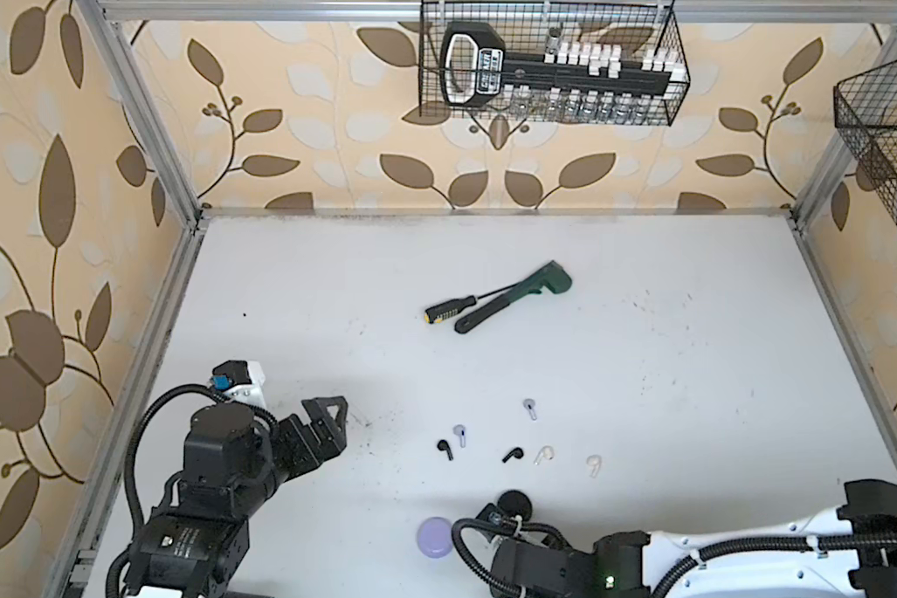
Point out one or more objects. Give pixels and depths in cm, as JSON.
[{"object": "black yellow screwdriver", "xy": [433, 315], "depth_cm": 105.1}, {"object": "green pipe wrench", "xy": [553, 278], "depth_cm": 110.9}]
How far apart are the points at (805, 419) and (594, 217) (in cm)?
49.1
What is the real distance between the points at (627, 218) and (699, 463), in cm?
48.7
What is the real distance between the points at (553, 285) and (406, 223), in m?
0.306
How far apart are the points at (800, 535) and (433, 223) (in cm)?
84.8
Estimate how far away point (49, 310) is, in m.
0.863
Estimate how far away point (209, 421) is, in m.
0.585
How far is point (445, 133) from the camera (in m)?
1.126
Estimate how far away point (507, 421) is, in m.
0.953
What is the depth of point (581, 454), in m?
0.912
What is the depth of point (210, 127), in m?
1.122
